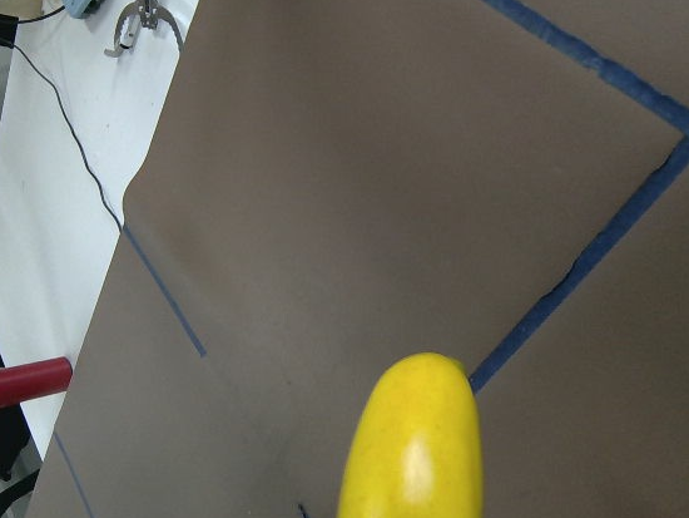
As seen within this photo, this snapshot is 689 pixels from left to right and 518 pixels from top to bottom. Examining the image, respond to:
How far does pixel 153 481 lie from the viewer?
0.66 metres

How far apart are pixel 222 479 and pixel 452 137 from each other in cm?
40.1

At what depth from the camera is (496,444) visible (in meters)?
0.35

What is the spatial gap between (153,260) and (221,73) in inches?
8.61

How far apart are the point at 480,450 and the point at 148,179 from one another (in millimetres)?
526

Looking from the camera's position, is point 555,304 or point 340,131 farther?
point 340,131

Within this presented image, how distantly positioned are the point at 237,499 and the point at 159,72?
533 mm

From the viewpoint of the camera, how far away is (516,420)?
0.34 metres

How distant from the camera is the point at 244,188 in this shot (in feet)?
1.62

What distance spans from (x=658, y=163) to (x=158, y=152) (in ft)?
1.52

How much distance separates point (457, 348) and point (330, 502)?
185mm

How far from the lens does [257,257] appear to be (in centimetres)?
49.1

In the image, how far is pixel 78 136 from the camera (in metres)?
0.95

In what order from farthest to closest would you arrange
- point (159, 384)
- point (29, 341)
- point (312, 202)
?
point (29, 341) → point (159, 384) → point (312, 202)

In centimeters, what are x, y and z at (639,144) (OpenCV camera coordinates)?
(14.3, -5.5, 27.9)

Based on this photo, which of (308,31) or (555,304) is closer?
(555,304)

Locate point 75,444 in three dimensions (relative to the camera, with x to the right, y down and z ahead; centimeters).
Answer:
(-37.2, 25.7, 81.0)

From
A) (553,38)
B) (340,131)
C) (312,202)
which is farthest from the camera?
(312,202)

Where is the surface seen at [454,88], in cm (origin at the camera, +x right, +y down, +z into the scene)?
(6.6, -10.3, 34.6)

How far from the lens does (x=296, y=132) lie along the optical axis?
0.44m

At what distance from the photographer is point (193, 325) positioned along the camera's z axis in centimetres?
57.2

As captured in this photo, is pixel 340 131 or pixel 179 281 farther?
pixel 179 281

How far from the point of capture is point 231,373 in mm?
536
